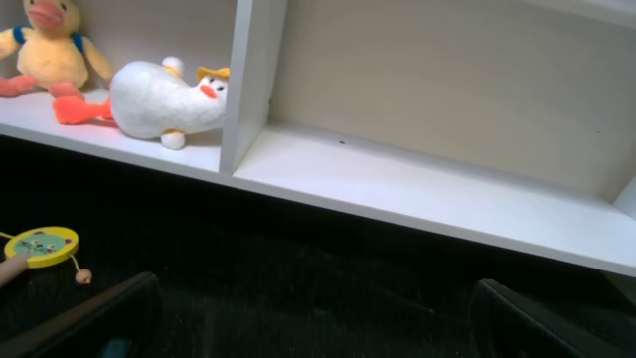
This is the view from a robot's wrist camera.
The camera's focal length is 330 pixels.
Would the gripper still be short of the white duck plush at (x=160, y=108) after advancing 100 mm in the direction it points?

Yes.

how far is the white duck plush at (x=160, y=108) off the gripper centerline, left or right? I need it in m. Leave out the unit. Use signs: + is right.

-0.154

